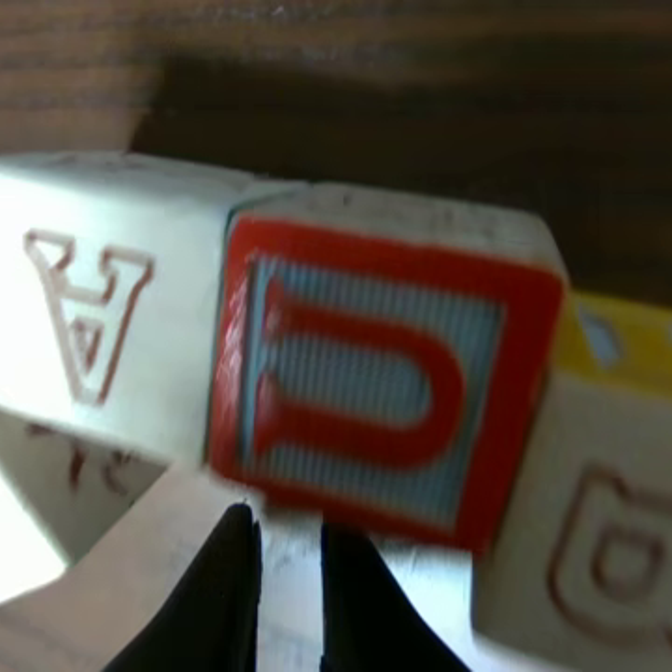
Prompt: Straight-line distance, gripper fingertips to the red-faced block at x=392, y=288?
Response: approx. 2.3 in

